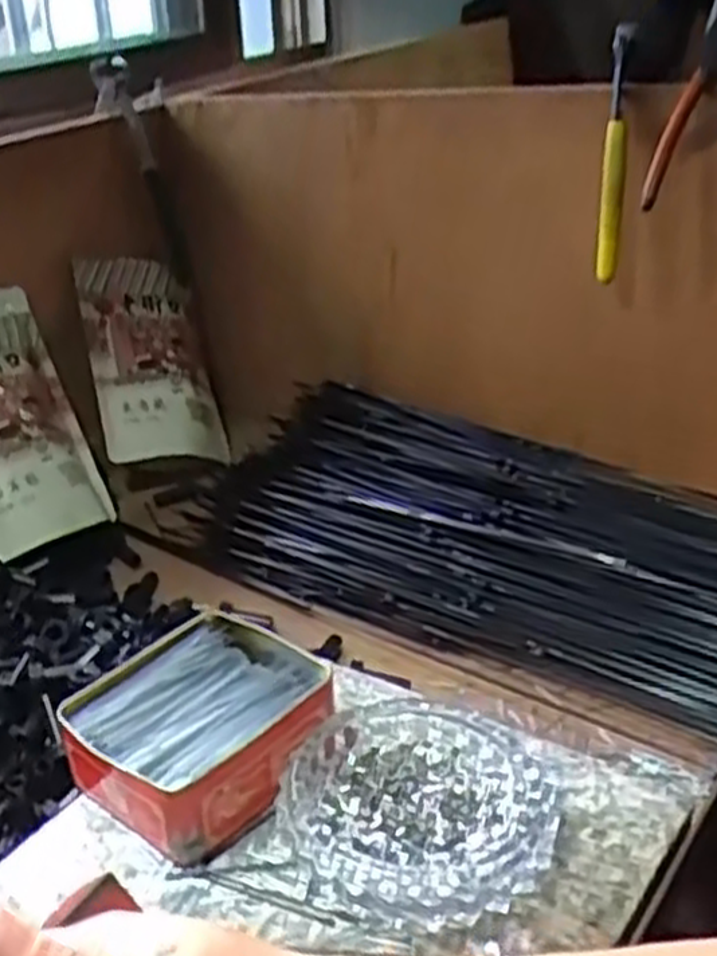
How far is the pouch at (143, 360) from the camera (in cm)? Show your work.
Opposite edges: (128, 257), (166, 458)
Real size ≈ 18.2 cm
Apparent size = √((166 − 128)² + (458 − 257)²) = 205 px
Focal length ≈ 1020 px
Distance from the camera = focal length × real size / apparent size = 1020 × 18.2 / 205 = 90.6 cm
